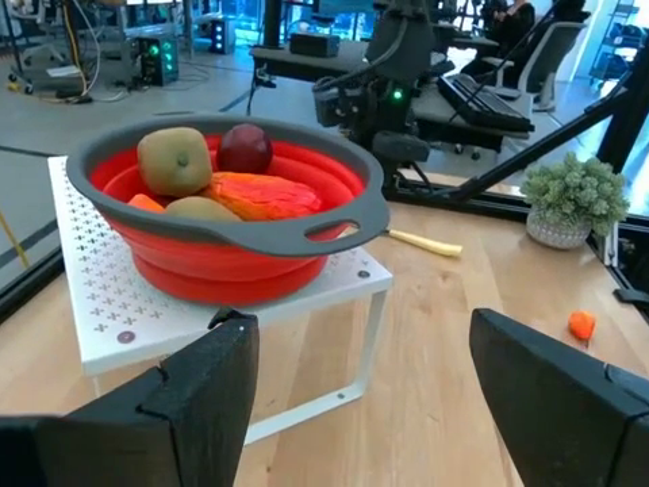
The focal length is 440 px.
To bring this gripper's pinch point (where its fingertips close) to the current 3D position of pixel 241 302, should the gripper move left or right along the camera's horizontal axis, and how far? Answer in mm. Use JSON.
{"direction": "left", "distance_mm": 61}

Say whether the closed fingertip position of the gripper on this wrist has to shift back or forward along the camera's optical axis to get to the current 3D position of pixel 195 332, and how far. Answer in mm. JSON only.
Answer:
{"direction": "forward", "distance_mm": 154}

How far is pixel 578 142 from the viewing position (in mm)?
726

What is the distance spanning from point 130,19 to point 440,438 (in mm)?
5394

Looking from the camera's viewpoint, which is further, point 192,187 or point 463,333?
point 463,333

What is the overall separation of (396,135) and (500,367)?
1.450 ft

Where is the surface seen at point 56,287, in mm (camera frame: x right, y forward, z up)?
(-303, 488, -50)

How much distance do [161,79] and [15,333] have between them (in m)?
4.813

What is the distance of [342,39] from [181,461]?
1.533m

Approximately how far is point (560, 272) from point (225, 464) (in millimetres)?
667

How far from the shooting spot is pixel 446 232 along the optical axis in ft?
2.336

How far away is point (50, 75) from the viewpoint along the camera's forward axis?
13.091 ft

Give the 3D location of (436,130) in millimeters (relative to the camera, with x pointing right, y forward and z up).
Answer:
(283, 1113, 286)

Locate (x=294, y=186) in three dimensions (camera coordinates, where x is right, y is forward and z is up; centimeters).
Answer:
(-2.2, 31.6, 4.1)

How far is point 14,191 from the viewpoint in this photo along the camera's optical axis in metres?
2.450

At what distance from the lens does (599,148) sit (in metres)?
0.706

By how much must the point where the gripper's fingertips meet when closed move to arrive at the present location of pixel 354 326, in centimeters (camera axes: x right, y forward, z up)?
(2.4, 37.7, -7.2)

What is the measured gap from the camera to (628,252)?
0.773 metres

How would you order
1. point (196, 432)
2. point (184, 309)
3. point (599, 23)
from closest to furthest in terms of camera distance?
point (196, 432) → point (184, 309) → point (599, 23)

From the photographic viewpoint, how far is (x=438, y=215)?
0.759m

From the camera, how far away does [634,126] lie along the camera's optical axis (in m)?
0.673

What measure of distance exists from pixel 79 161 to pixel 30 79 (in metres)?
4.783

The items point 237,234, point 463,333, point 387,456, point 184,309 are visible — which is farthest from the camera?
point 463,333

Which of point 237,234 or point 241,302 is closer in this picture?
point 237,234

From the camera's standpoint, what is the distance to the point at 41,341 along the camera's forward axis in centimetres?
41.8

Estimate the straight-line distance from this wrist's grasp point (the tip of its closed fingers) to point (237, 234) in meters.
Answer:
0.111

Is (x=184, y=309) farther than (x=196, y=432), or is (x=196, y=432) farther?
(x=184, y=309)
